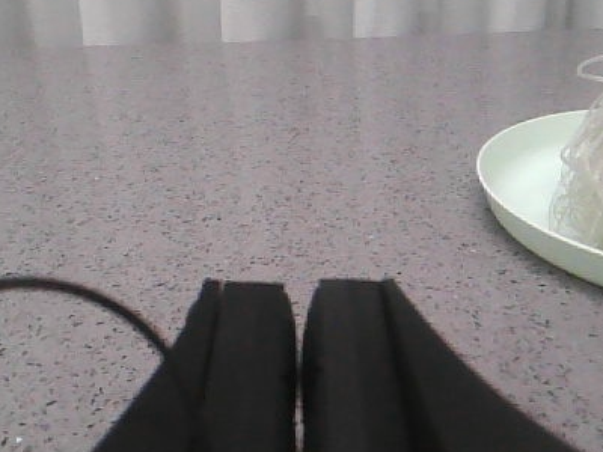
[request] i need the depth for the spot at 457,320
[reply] Approximately 27 cm.
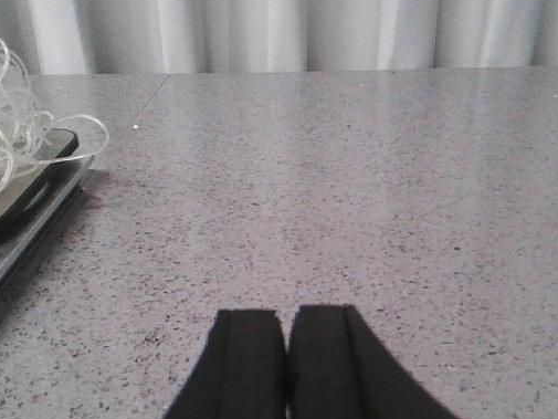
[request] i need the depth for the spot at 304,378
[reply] Approximately 9 cm.
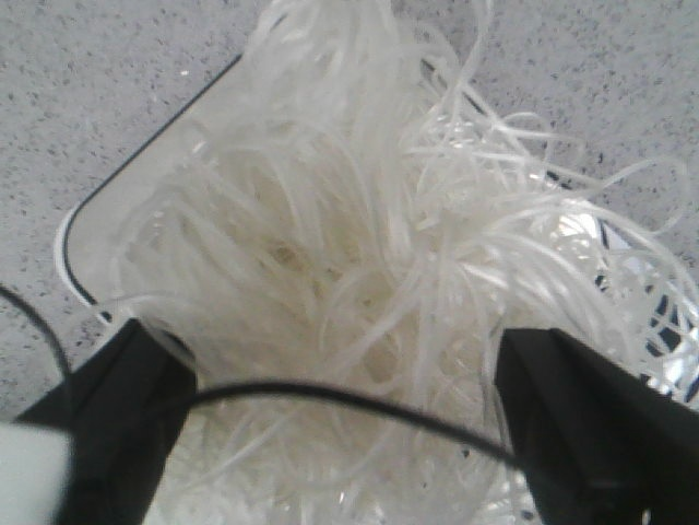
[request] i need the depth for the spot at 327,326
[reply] Approximately 12 cm.
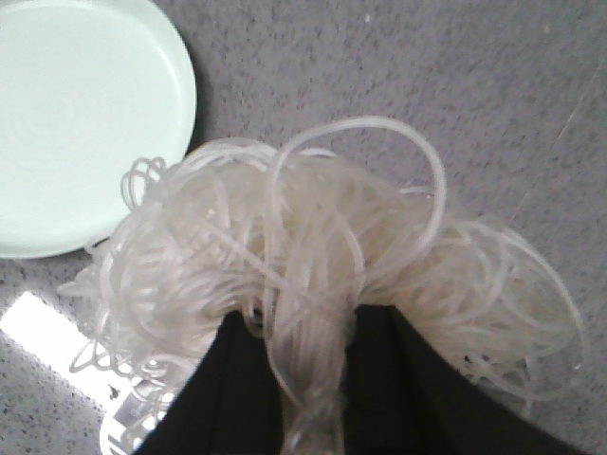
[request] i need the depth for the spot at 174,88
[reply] Approximately 30 cm.
